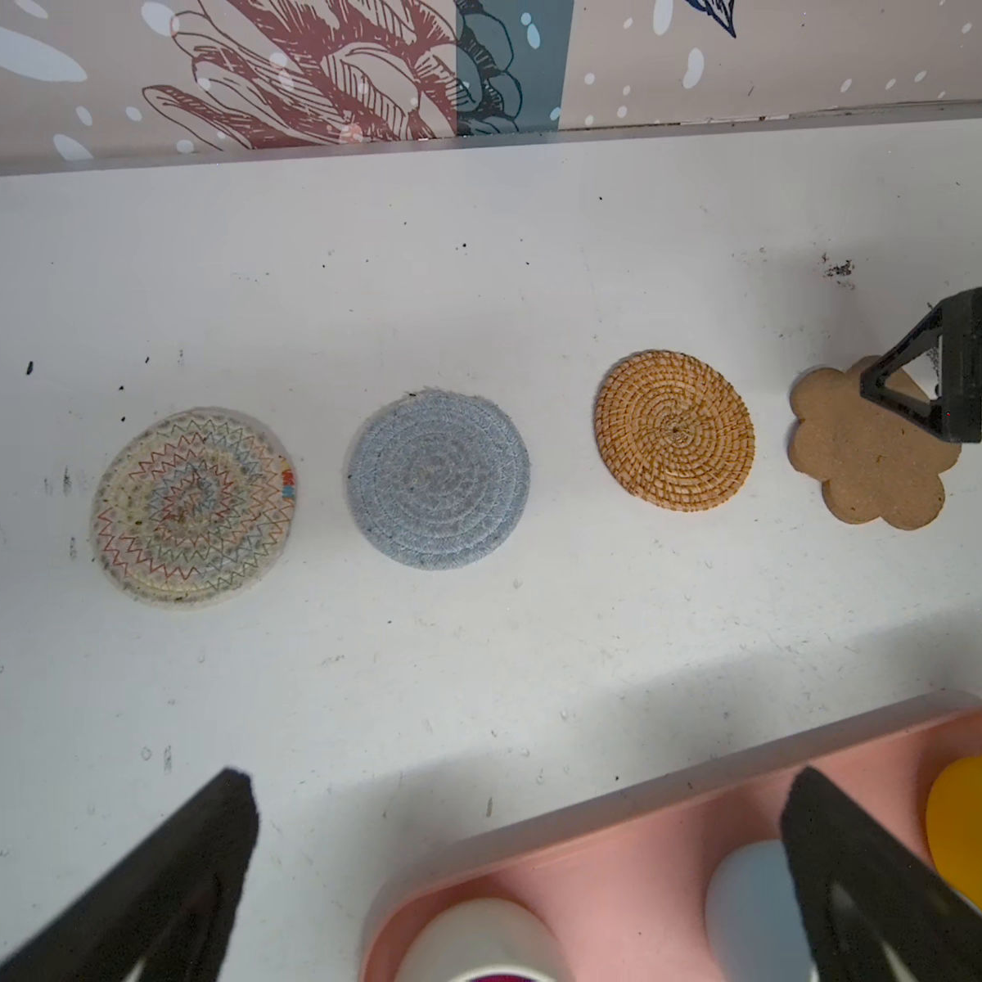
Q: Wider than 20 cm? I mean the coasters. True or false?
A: false
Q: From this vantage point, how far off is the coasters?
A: about 32.6 cm
